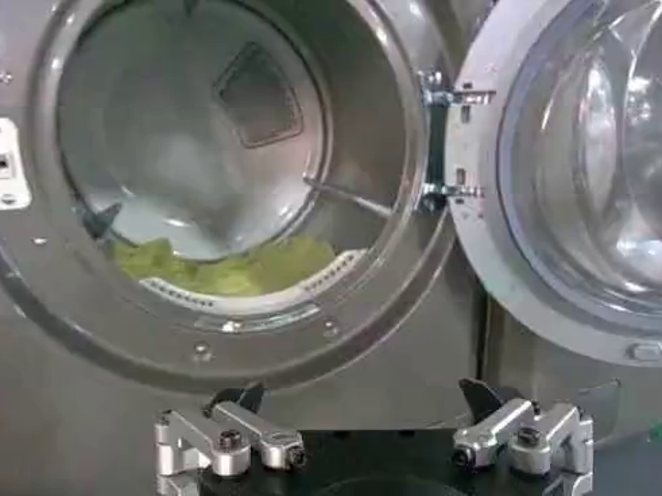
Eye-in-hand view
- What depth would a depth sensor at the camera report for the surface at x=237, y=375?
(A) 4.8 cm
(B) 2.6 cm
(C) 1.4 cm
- (A) 4.8 cm
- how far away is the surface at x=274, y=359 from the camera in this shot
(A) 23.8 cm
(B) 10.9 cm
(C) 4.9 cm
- (C) 4.9 cm
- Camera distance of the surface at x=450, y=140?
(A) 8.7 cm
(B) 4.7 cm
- (B) 4.7 cm
